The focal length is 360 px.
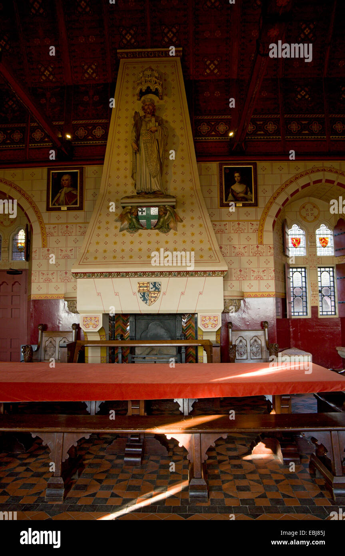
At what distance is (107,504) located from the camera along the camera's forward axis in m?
3.09

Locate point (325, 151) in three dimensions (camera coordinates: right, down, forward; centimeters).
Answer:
(374, -309, 880)

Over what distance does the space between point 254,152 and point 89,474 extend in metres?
7.80

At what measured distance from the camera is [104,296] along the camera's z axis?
741 cm

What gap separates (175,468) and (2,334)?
25.8 ft

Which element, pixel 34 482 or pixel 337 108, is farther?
pixel 337 108

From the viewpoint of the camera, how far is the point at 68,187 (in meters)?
8.88

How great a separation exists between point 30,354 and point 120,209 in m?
3.53

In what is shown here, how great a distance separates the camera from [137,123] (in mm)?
8047

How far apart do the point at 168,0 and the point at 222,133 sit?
3274mm

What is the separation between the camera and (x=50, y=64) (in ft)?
29.8

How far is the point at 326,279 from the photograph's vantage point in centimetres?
1012

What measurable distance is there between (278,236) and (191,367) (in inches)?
249

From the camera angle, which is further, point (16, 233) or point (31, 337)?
point (16, 233)

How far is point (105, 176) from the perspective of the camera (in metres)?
8.17

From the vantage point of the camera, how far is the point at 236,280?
8539 mm

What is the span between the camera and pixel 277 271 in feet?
30.9

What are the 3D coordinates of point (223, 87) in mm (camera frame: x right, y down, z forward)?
(1289, -4800, 9062)

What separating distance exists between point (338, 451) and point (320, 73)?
9.13 metres

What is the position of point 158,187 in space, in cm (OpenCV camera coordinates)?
(-30, -198, 784)

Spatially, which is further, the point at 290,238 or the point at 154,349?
the point at 290,238
